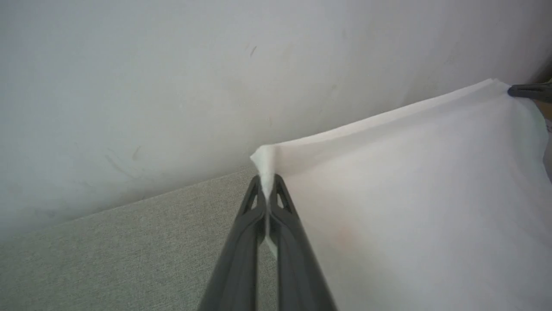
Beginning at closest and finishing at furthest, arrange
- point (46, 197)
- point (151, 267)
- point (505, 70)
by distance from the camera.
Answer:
point (151, 267) < point (46, 197) < point (505, 70)

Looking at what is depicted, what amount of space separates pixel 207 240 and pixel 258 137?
20.6 cm

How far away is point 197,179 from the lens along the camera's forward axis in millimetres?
423

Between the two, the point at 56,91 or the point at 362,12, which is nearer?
the point at 56,91

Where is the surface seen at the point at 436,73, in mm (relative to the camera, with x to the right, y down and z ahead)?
(332, -155, 426)

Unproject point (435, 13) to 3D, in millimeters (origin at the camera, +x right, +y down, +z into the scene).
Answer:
(257, -214, 325)

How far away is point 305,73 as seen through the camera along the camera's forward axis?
0.330m

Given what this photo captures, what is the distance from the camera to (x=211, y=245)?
0.760 feet

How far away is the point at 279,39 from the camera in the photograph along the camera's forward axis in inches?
11.04

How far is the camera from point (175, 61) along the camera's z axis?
10.23 inches

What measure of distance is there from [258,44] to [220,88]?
3.13 inches

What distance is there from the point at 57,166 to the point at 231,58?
1.006ft

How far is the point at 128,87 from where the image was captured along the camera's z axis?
26.3 cm

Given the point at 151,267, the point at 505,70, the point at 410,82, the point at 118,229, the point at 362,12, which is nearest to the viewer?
the point at 151,267

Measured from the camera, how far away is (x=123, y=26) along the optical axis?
0.719ft

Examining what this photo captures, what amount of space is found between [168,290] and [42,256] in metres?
0.161

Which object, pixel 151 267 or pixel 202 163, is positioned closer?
pixel 151 267

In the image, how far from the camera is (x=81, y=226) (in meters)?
0.254

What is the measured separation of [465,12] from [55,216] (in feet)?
2.643

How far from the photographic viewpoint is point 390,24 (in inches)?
12.41

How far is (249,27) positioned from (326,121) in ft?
0.755

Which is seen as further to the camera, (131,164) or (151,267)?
(131,164)

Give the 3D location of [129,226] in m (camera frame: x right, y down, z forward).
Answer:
(-0.173, 0.094, 0.253)
